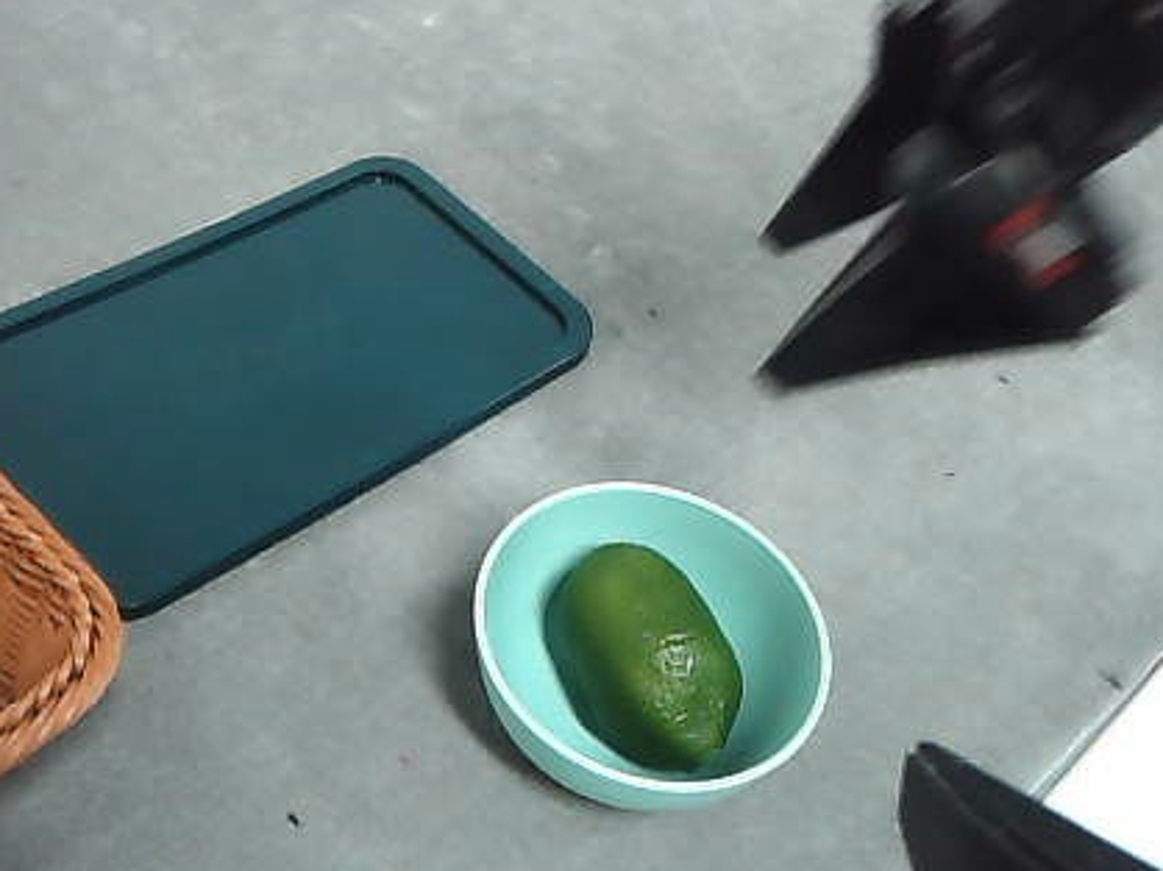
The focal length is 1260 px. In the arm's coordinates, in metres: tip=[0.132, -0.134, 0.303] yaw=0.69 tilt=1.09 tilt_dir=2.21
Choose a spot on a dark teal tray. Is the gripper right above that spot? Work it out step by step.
Dark teal tray: pixel (254, 371)
Spot straight below the gripper: below the picture
Offset right in the picture ~ -0.059 m
Offset up in the picture ~ 0.335 m
Picture right, in the arm's axes = (cos(yaw), sin(yaw)) = (cos(0.69), sin(0.69)) = (0.771, 0.637)
Picture up, in the arm's axes = (-sin(yaw), cos(yaw)) = (-0.637, 0.771)
Move = offset right * picture right + offset up * picture up = -0.059 * (0.771, 0.637) + 0.335 * (-0.637, 0.771) = (-0.259, 0.221) m
Target = tip + move = (0.132, -0.134) + (-0.259, 0.221) = (-0.127, 0.087) m
Distance to move = sqrt((-0.259)**2 + 0.221**2) = 0.340 m
Lined up (within 0.02 m)? 0.340 >= 0.02, so no
